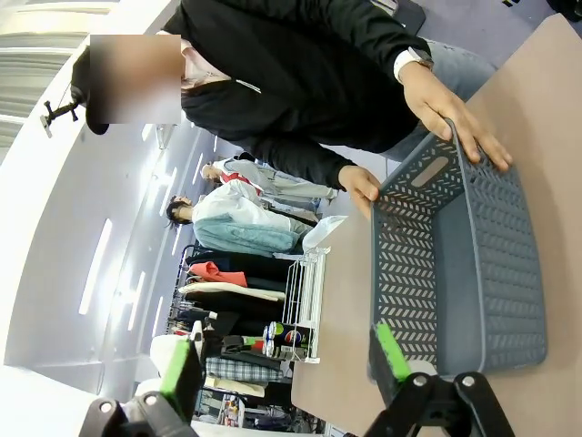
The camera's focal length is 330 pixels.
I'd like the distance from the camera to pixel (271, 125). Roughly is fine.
About 73 centimetres
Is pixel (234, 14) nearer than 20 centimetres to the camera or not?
No
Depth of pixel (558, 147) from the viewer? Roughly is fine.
About 34 centimetres
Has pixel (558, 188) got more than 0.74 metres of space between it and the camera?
No
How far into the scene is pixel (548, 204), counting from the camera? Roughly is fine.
About 36 centimetres
